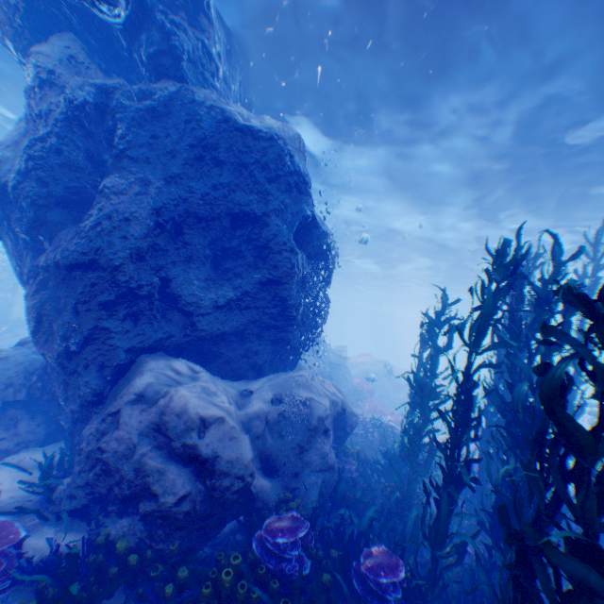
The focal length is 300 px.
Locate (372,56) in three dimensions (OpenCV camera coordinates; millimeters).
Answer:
(2046, -7155, 8789)

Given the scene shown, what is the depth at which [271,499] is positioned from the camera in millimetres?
6133

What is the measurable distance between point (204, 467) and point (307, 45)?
1115cm

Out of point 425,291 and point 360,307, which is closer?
point 425,291

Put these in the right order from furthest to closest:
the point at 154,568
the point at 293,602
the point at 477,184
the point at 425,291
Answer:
the point at 425,291, the point at 477,184, the point at 154,568, the point at 293,602

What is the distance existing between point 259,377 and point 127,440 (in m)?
4.14

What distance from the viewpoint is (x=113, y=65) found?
8.05 meters

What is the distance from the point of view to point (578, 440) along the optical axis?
8.02ft

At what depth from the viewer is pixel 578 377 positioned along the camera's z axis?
779cm

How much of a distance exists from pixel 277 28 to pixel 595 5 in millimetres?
7436

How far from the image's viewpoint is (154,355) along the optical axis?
690 cm

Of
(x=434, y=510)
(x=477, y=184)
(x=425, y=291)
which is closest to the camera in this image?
(x=434, y=510)

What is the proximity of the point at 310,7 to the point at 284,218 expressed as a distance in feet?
17.9

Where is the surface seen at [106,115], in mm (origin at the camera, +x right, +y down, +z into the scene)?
(-4511, -4294, 6957)

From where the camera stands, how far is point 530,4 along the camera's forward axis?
675 centimetres

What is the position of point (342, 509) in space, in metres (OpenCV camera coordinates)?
(0.86, 4.43, 6.46)

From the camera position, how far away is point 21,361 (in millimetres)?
8445

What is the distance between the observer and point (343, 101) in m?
10.7

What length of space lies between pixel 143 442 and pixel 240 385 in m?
3.02

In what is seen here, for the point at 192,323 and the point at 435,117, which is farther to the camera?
the point at 435,117

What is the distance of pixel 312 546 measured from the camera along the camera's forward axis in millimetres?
5254

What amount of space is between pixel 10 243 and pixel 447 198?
57.9 feet

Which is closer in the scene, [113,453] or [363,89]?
[113,453]
